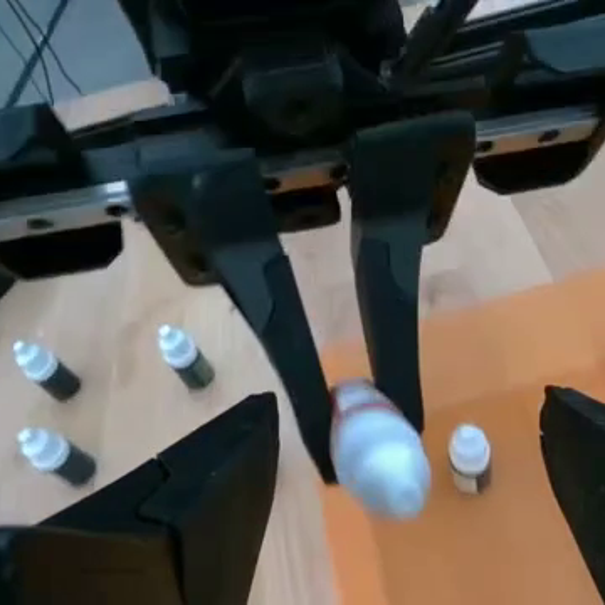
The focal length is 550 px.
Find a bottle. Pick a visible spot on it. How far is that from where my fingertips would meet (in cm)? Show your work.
Where the fingertips would meet: pixel (404, 403), depth ≈ 11.0 cm
Bottle: pixel (377, 447), depth ≈ 10.1 cm
Forward = object depth - fingertip depth = 10.1 - 11.0 = -0.9 cm
Right of the fingertips ≈ -0.6 cm
Down from the fingertips ≈ 0.7 cm
Straight-line distance = sqrt(forward^2 + right^2 + down^2) = sqrt((-0.9)^2 + (-0.6)^2 + 0.7^2) = 1.3 cm
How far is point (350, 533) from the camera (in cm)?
25.5
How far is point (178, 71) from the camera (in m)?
0.13
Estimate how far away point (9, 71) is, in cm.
292.1
